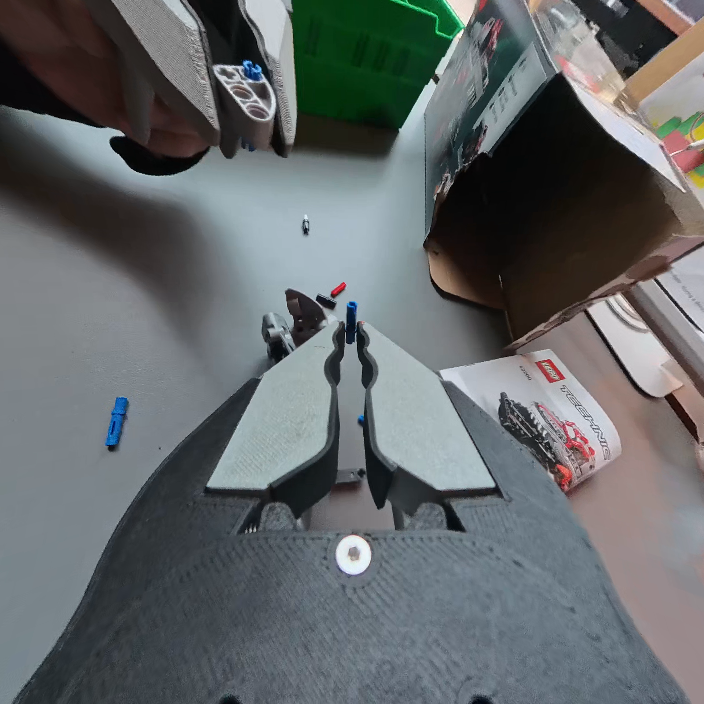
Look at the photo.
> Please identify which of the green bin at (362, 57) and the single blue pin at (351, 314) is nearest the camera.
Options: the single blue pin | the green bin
the single blue pin
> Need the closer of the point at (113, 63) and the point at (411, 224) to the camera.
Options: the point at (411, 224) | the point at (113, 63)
the point at (113, 63)
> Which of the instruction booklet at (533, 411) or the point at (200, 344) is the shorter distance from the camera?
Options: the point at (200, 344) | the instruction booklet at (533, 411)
the point at (200, 344)
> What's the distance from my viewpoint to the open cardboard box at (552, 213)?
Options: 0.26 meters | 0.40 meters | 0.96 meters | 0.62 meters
0.26 meters
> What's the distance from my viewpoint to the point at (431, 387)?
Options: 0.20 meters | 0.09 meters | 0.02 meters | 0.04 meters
0.09 meters
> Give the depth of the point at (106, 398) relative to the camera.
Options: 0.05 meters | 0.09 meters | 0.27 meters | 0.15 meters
0.15 meters
